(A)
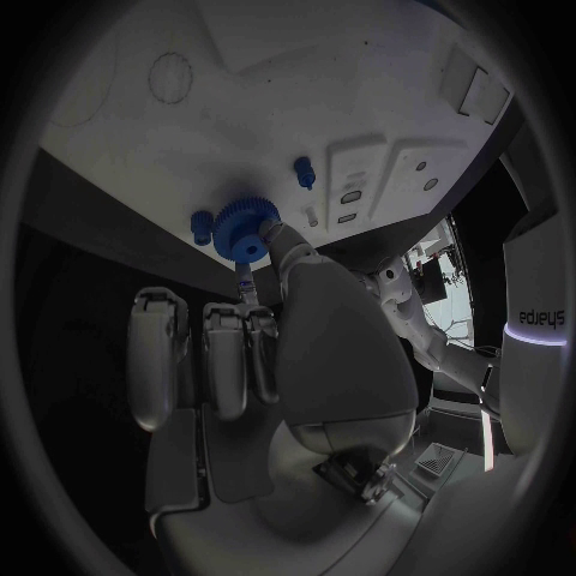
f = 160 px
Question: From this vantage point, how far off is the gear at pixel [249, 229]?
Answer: approx. 13.5 centimetres

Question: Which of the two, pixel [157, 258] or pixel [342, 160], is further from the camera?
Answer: pixel [157, 258]

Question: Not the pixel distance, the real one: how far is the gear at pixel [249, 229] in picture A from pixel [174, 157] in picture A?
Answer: approx. 7.6 centimetres

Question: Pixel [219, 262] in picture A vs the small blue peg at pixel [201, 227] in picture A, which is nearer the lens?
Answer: the small blue peg at pixel [201, 227] in picture A

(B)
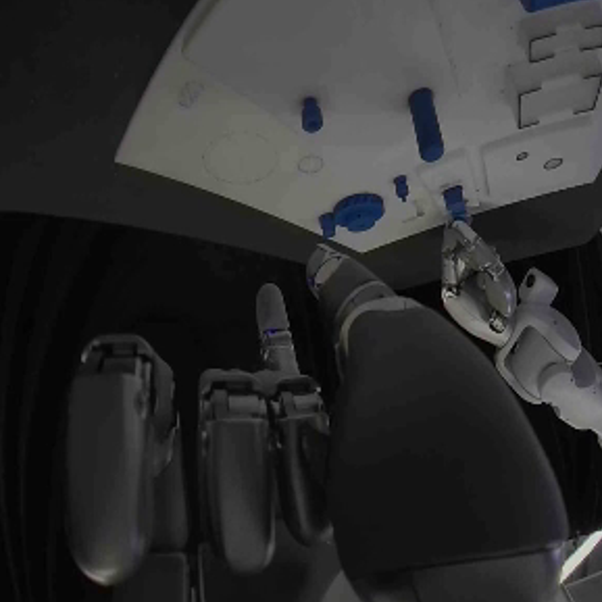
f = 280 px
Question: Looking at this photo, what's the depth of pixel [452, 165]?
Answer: approx. 24.2 centimetres

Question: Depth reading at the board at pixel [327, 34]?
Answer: approx. 12.0 centimetres

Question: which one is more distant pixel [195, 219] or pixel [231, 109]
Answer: pixel [195, 219]

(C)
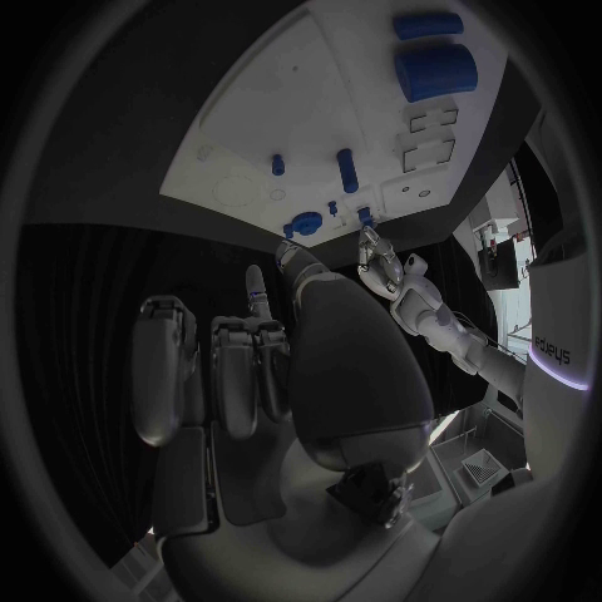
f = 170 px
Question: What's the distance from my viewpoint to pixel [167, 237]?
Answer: approx. 67.2 centimetres

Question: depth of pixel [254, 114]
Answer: approx. 9.9 centimetres

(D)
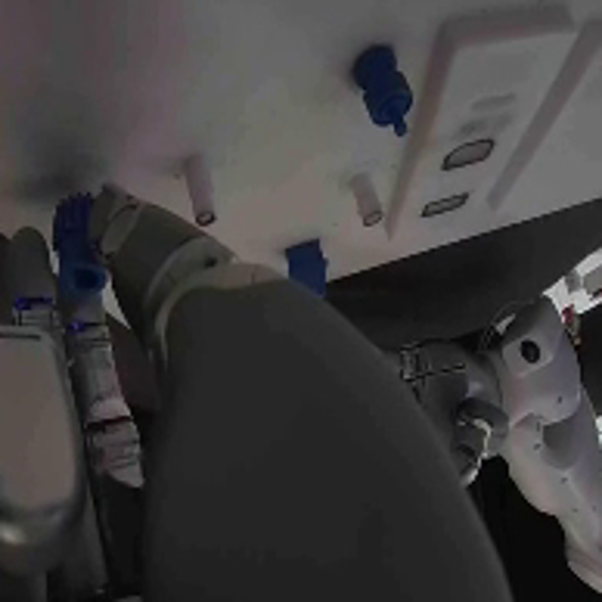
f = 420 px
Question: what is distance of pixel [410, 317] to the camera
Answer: approx. 46.8 centimetres

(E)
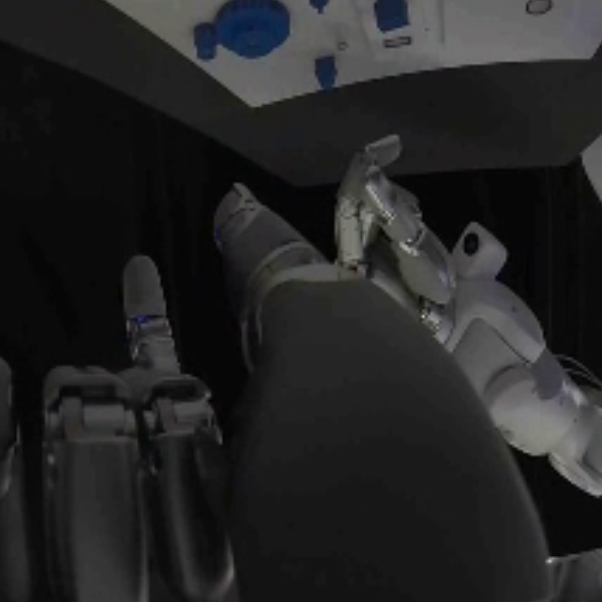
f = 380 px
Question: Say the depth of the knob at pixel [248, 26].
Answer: approx. 26.7 centimetres

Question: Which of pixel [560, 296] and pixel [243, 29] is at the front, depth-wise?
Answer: pixel [243, 29]

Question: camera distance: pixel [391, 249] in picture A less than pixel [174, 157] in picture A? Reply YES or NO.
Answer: NO

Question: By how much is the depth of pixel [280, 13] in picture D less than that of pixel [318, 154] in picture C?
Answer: 5.0 centimetres

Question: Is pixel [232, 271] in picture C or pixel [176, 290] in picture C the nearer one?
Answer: pixel [176, 290] in picture C

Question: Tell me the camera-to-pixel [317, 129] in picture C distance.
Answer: approx. 12.2 centimetres

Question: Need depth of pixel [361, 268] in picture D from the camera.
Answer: approx. 28.0 centimetres

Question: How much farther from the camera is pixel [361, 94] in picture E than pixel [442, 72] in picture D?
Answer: 30.4 centimetres

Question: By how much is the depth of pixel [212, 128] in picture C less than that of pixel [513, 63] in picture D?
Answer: 3.4 centimetres

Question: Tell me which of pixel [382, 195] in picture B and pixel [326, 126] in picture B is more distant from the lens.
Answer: pixel [382, 195] in picture B

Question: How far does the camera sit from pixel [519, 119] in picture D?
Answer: approx. 16.5 centimetres

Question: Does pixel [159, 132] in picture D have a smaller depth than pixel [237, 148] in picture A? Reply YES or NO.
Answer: NO

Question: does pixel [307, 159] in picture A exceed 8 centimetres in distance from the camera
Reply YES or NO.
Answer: YES

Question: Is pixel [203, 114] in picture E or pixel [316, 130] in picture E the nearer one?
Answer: pixel [203, 114] in picture E

